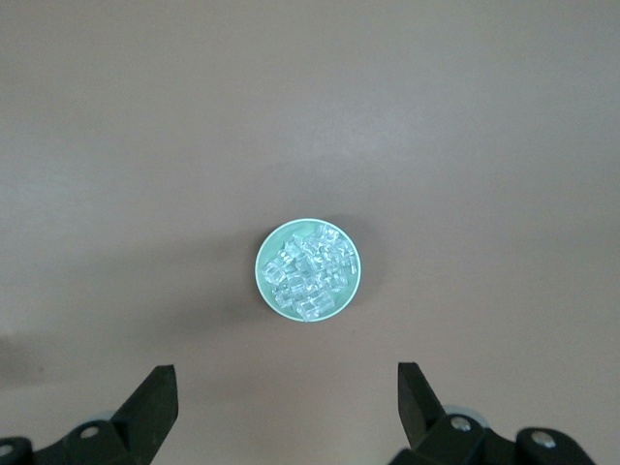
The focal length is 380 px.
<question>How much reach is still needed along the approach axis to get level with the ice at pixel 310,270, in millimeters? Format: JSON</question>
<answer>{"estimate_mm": 319}</answer>
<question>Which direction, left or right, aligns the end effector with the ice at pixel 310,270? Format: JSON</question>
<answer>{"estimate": "right"}</answer>
